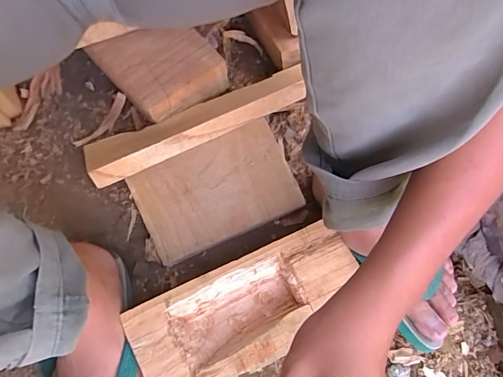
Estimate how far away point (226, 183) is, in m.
0.48
